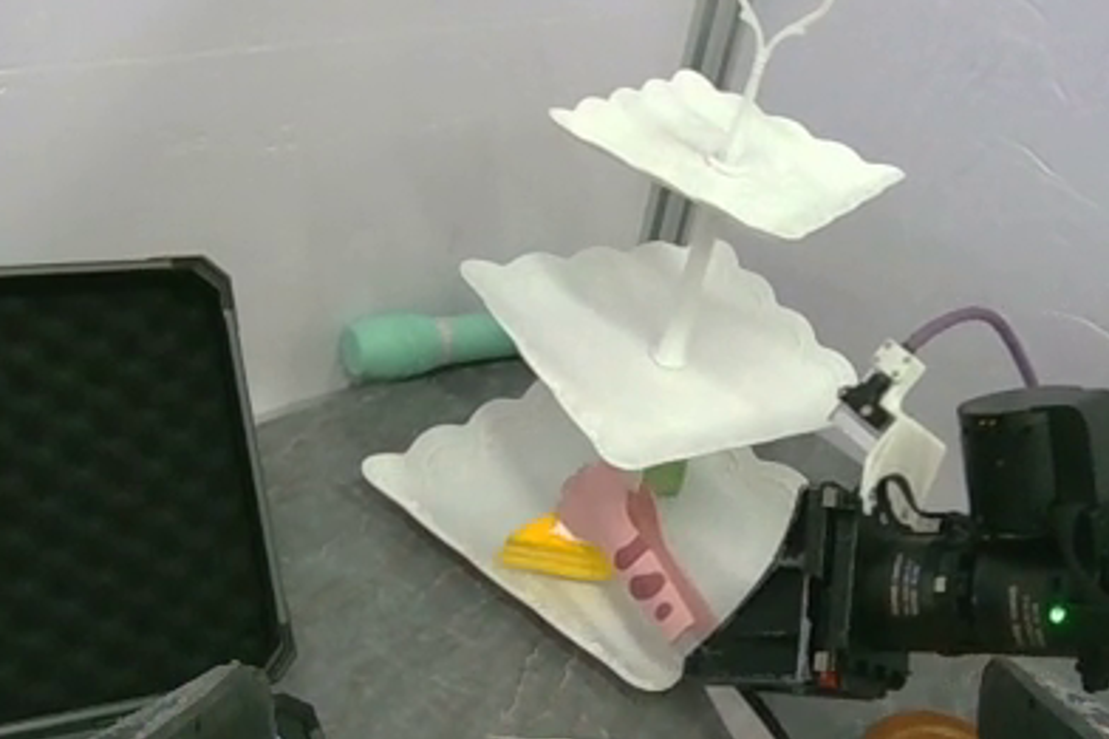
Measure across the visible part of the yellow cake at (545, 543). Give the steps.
True span ~ 6.0 cm
Edge pixels: (509, 535), (609, 558)
Apparent span = sqrt((609 - 509)**2 + (558 - 535)**2) = 103 px
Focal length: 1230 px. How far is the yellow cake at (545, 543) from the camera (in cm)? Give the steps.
Distance from the camera = focal length * true span / apparent span = 1230 * 6.0 / 103 = 71.7 cm
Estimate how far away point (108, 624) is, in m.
0.56
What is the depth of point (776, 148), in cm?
66.5
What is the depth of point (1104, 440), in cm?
51.3
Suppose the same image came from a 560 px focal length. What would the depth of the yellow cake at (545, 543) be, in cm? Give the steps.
Distance from the camera = focal length * true span / apparent span = 560 * 6.0 / 103 = 32.6 cm
